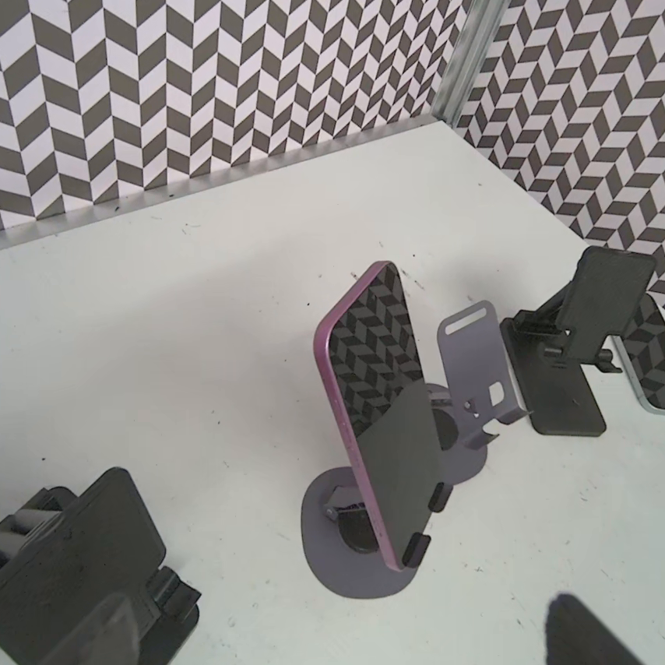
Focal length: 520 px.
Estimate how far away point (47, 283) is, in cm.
40.5
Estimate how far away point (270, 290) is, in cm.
46.0
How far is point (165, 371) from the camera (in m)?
0.39
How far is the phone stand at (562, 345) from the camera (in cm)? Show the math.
Actual size ≈ 14.6 cm
Edge pixels: (536, 429), (593, 247)
Size in the image = √((593 − 536)² + (429 − 247)²) = 191 px
Depth = focal length × actual size ÷ size in the image = 520 × 14.6 ÷ 191 = 39.7 cm
